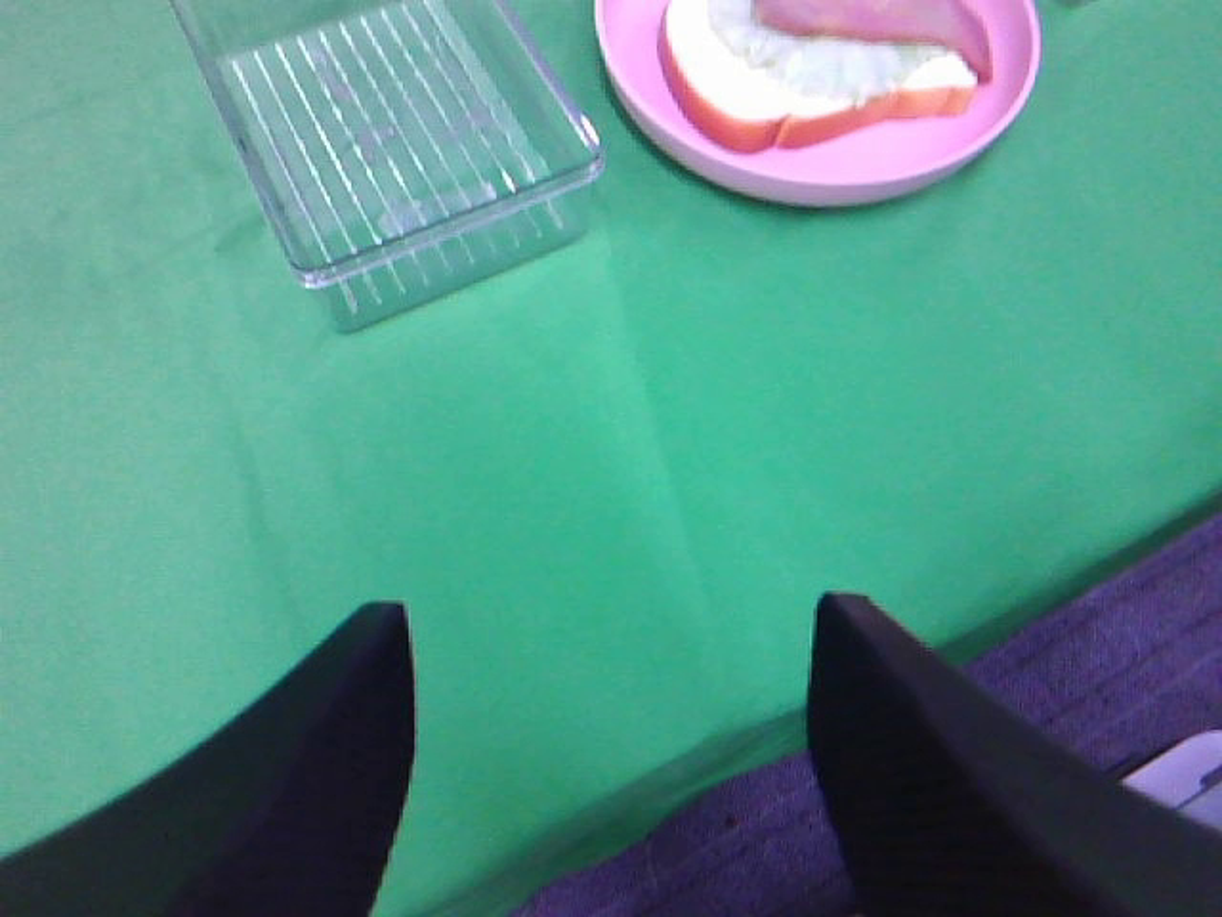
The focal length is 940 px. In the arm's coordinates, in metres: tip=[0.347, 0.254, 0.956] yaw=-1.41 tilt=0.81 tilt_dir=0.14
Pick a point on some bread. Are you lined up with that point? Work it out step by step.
Bread: at (760, 86)
Spot straight below the gripper: (575, 795)
Gap right in the picture ≈ 0.079 m
Gap up in the picture ≈ 0.304 m
Picture right, in the arm's axes = (cos(yaw), sin(yaw)) = (cos(-1.41), sin(-1.41)) = (0.160, -0.987)
Picture up, in the arm's axes = (-sin(yaw), cos(yaw)) = (0.987, 0.160)
Move = gap right * picture right + gap up * picture up = 0.079 * (0.160, -0.987) + 0.304 * (0.987, 0.160) = (0.313, -0.029) m
Goal = tip + move = (0.347, 0.254) + (0.313, -0.029) = (0.660, 0.225) m
Distance to move = sqrt(0.313^2 + (-0.029)^2) = 0.314 m
Lined up (within 0.02 m)? 0.314 >= 0.02, so no
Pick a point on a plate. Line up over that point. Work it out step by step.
Plate: at (884, 161)
Spot straight below the gripper: (575, 795)
Gap right in the picture ≈ 0.140 m
Gap up in the picture ≈ 0.280 m
Picture right, in the arm's axes = (cos(yaw), sin(yaw)) = (cos(-1.41), sin(-1.41)) = (0.160, -0.987)
Picture up, in the arm's axes = (-sin(yaw), cos(yaw)) = (0.987, 0.160)
Move = gap right * picture right + gap up * picture up = 0.140 * (0.160, -0.987) + 0.280 * (0.987, 0.160) = (0.299, -0.093) m
Goal = tip + move = (0.347, 0.254) + (0.299, -0.093) = (0.646, 0.161) m
Distance to move = sqrt(0.299^2 + (-0.093)^2) = 0.313 m
Lined up before the move (within 0.02 m)? 0.313 >= 0.02, so no
